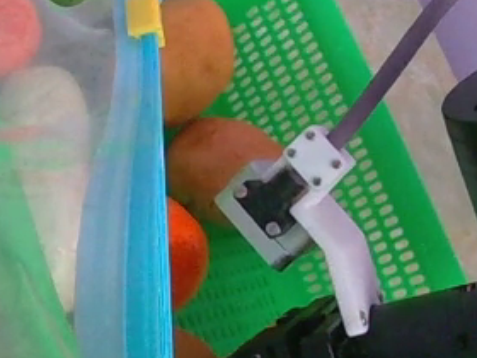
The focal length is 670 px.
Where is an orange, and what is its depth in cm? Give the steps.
Position in the image: (188, 246)
Edge pixels: (186, 209), (190, 301)
Size in the image = √((190 - 186)² + (301 - 209)²) = 92 px
Real size ≈ 4.6 cm
Depth = focal length × real size / size in the image = 670 × 4.6 / 92 = 33.5 cm
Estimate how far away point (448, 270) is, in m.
0.38
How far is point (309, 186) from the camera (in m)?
0.24
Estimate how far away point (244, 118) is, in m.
0.44
